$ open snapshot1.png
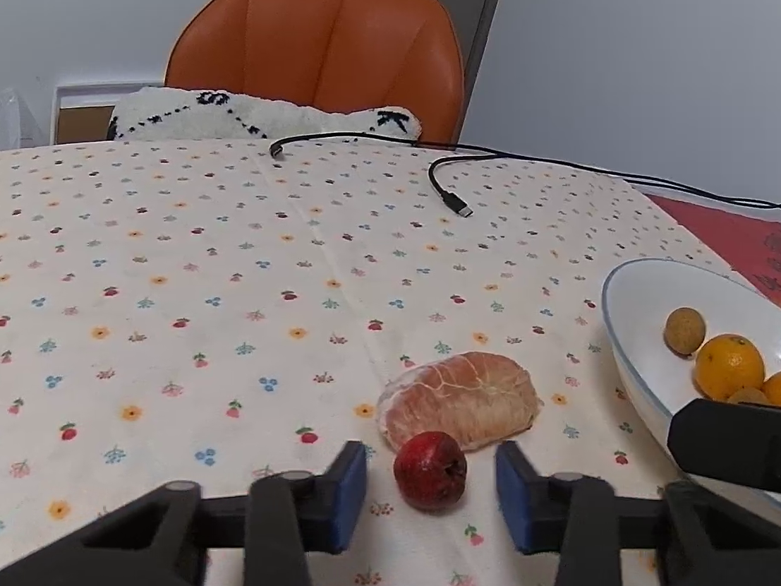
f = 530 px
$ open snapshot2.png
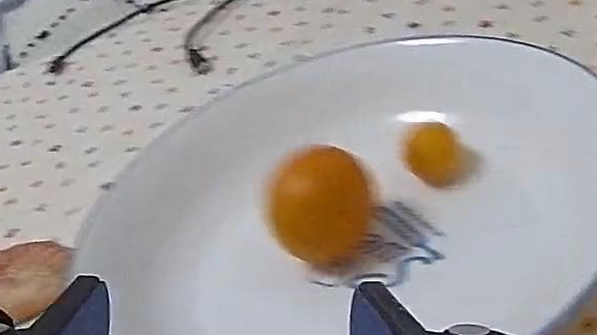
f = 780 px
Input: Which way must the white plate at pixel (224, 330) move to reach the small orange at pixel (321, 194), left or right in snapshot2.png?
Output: right
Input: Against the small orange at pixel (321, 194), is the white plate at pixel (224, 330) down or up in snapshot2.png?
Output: down
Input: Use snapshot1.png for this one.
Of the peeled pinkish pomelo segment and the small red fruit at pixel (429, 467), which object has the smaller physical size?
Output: small red fruit
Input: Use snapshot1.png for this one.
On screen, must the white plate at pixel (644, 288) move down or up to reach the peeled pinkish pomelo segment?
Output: down
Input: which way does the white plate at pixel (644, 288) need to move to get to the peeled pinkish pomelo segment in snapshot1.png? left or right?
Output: left
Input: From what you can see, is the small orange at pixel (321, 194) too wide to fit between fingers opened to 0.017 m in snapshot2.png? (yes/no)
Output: Yes
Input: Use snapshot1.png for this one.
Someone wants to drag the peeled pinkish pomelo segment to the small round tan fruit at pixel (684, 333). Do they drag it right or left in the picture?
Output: right
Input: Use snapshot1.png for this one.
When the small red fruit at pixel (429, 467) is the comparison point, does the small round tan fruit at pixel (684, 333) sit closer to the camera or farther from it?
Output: farther
